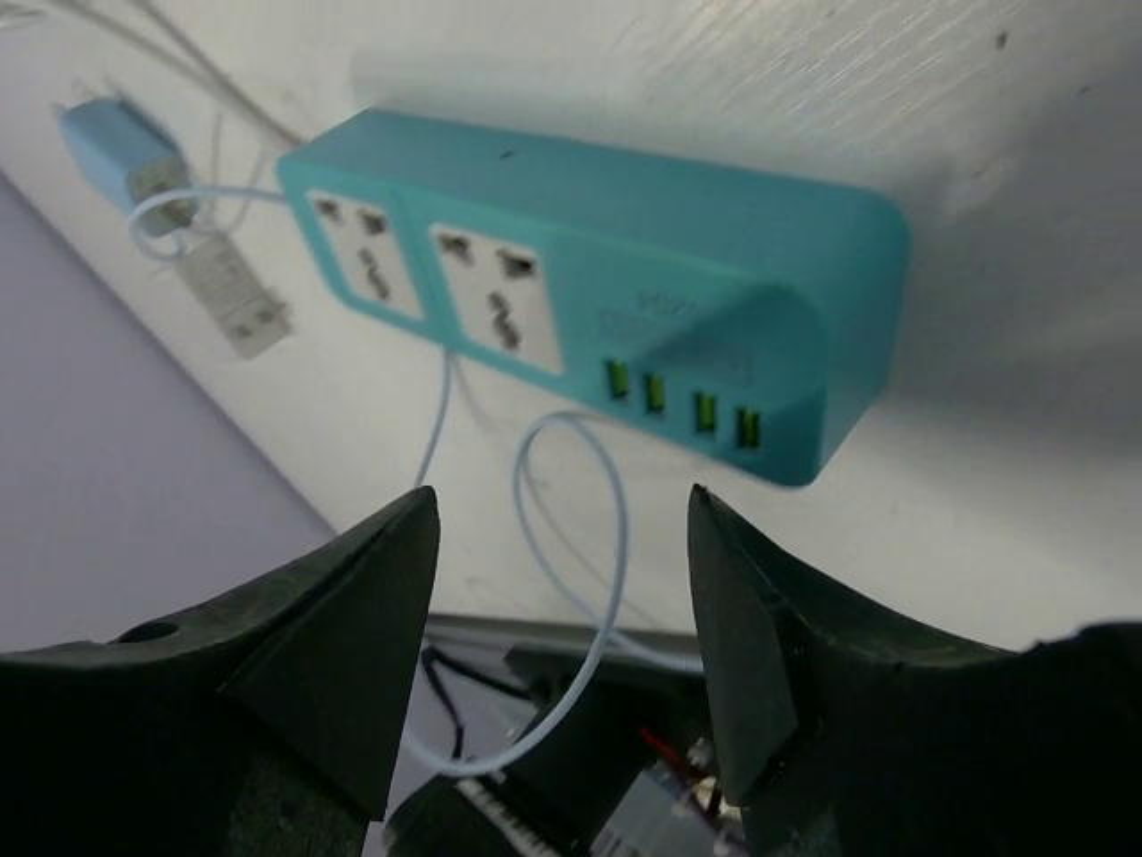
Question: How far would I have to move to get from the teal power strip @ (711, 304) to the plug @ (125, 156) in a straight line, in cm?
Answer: 29.1

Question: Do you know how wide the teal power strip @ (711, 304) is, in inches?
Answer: 2.2

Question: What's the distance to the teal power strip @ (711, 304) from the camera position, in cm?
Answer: 11.8

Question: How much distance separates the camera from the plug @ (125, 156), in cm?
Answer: 29.2

